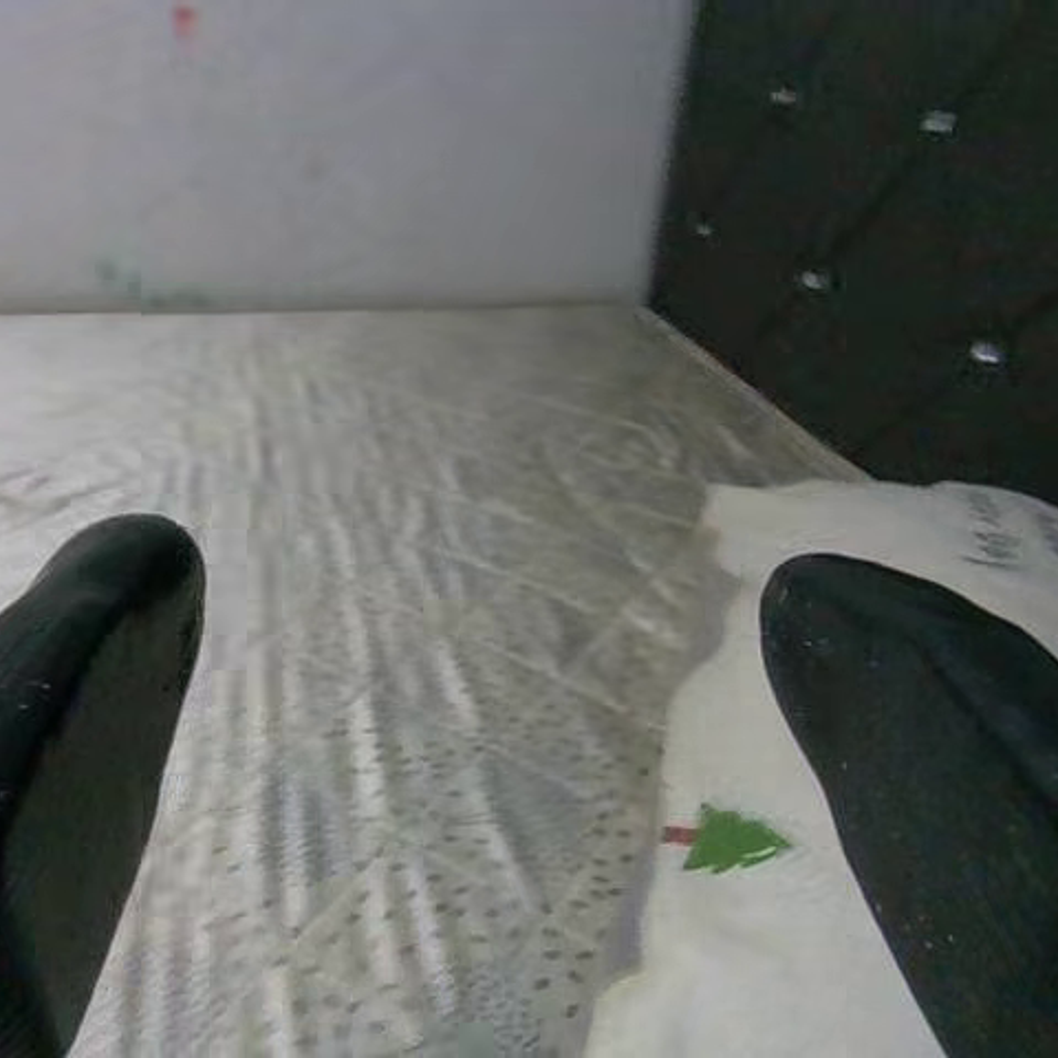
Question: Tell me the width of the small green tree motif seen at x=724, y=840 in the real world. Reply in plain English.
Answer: Something like 3.6 centimetres.

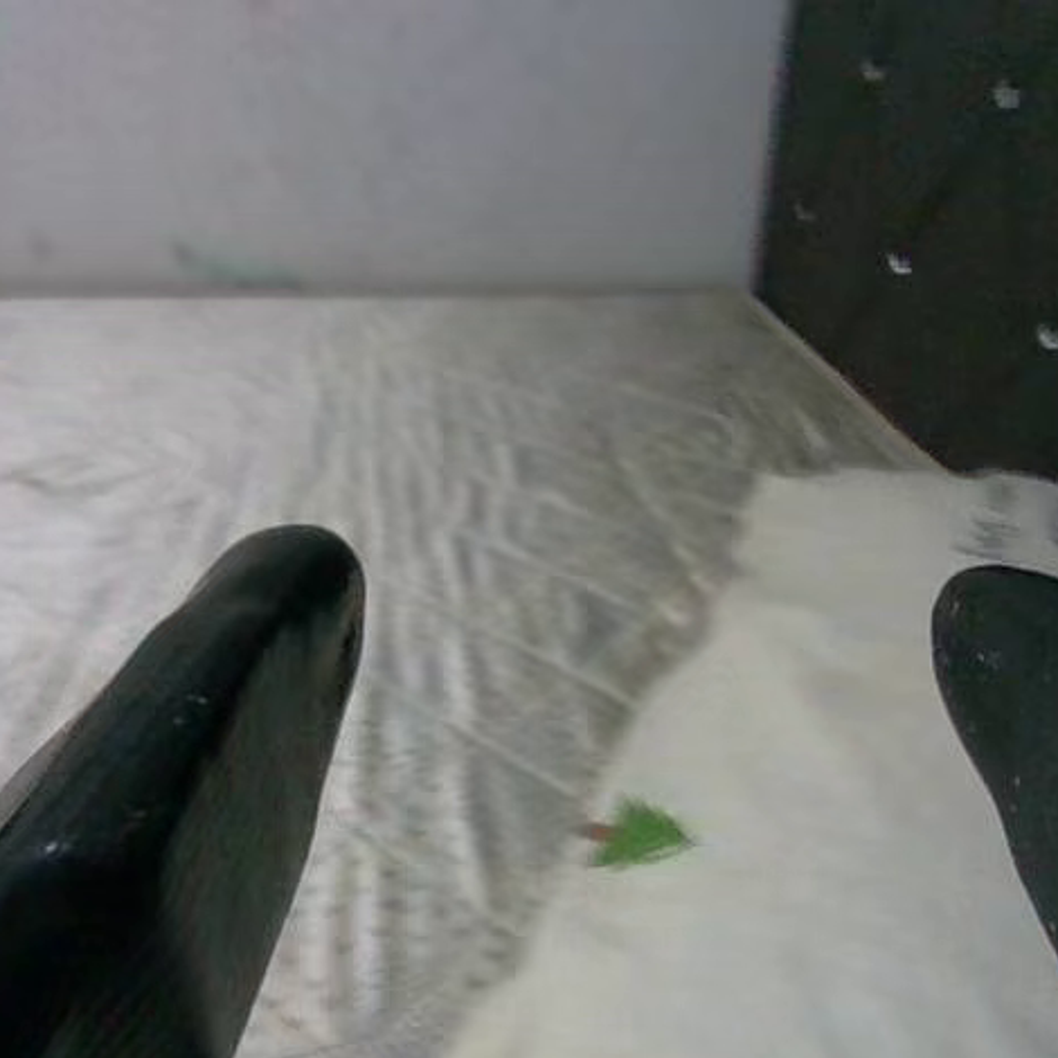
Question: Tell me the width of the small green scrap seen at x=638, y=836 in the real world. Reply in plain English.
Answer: Something like 4.0 centimetres.

